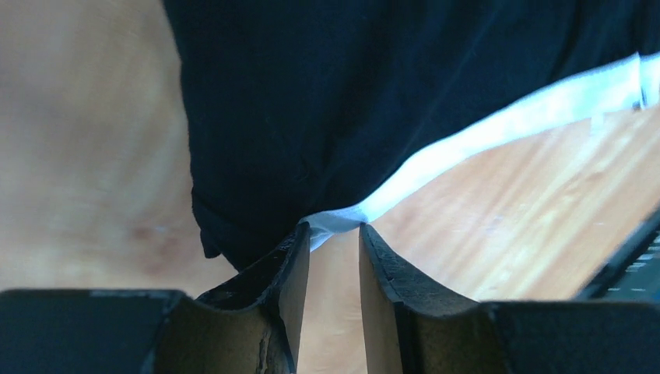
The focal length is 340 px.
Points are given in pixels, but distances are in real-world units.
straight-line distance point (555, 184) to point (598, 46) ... 0.072 m
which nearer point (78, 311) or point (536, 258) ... point (78, 311)
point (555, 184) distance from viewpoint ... 0.187 m
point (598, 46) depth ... 0.148 m
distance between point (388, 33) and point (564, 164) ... 0.128 m
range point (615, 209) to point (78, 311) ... 0.271 m
